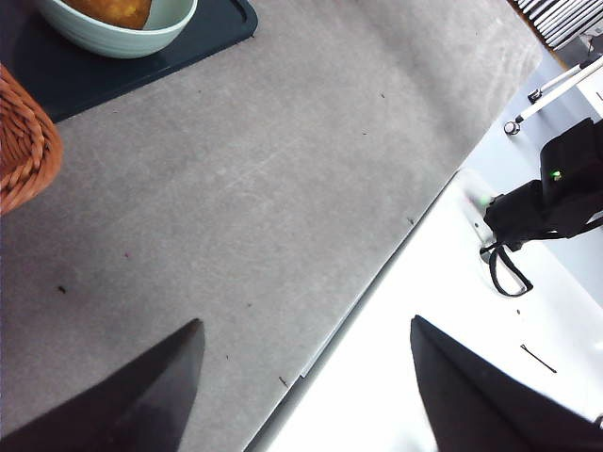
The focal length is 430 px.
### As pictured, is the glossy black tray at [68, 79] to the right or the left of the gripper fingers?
Left.

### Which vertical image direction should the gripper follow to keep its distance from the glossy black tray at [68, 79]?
Down.

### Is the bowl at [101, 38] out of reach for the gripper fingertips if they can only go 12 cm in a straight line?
Yes.

